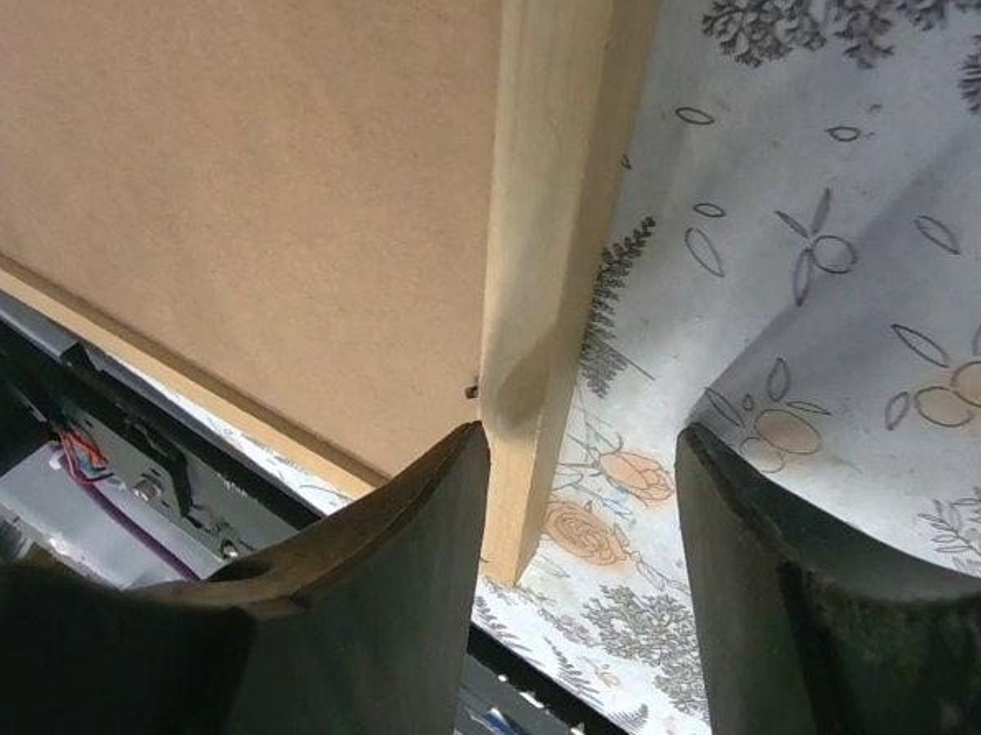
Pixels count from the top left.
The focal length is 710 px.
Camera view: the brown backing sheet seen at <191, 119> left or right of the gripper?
left
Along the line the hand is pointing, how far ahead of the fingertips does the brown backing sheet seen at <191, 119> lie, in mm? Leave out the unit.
54
